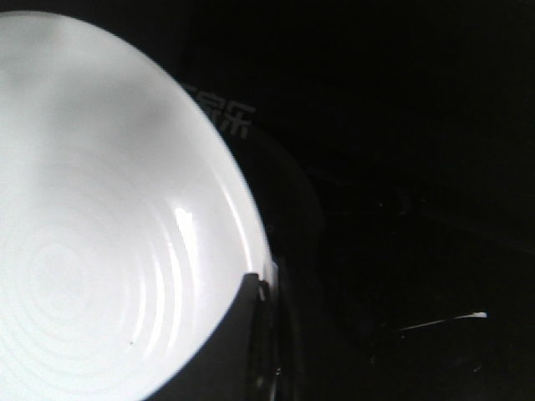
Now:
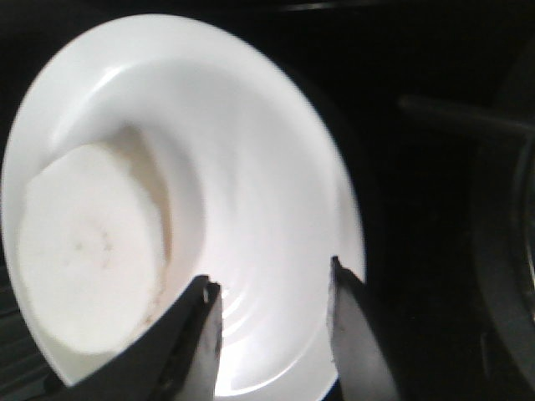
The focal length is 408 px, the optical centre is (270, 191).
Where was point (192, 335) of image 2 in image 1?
on the gripper
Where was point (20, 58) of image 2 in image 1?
out of view
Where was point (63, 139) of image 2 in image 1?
out of view
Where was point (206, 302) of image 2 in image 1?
on the gripper
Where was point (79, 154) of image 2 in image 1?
out of view
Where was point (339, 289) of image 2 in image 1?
on the gripper
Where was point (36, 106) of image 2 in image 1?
out of view
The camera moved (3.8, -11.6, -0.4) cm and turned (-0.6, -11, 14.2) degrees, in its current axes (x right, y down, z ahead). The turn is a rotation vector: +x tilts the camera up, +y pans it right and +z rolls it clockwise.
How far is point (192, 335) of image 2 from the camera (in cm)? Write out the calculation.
Match in image 1: it moves with the camera, so can't triangulate
Estimated depth ≈ 7.9 cm
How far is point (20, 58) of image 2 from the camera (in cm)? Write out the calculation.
Match in image 1: out of view, so can't triangulate
Estimated depth ≈ 22.5 cm
